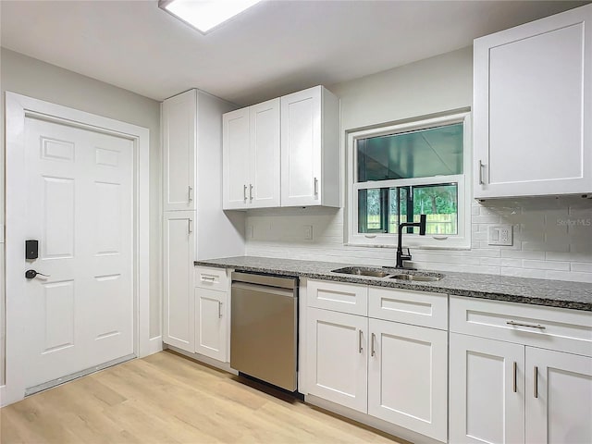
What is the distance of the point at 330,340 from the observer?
2.17 m

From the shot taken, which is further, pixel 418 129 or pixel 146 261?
pixel 146 261

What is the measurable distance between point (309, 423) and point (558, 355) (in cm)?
143

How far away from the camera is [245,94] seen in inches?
124

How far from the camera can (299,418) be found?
214 cm

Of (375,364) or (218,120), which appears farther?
(218,120)

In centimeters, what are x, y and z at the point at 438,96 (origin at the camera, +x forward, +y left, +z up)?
(240, -104, 92)

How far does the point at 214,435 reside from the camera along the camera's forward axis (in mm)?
1971

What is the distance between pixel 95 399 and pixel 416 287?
2.36 m

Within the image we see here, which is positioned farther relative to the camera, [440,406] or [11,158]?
[11,158]

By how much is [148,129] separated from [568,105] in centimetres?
323

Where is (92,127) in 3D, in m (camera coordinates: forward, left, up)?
(2.78, 1.72, 0.80)

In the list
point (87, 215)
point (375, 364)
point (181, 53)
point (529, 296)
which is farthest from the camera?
point (87, 215)

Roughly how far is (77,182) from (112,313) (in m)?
1.19

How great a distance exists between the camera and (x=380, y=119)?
2.65m

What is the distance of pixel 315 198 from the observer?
2623 mm

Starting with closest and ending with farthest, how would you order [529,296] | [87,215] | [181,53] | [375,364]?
[529,296]
[375,364]
[181,53]
[87,215]

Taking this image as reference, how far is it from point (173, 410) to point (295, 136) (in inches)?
86.8

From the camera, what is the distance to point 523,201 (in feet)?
6.83

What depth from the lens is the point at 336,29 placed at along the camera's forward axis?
207cm

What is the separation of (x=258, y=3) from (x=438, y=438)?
2552 millimetres

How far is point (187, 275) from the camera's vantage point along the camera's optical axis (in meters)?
3.05

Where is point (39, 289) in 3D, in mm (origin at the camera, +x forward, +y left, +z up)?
(2500, 1955, -518)
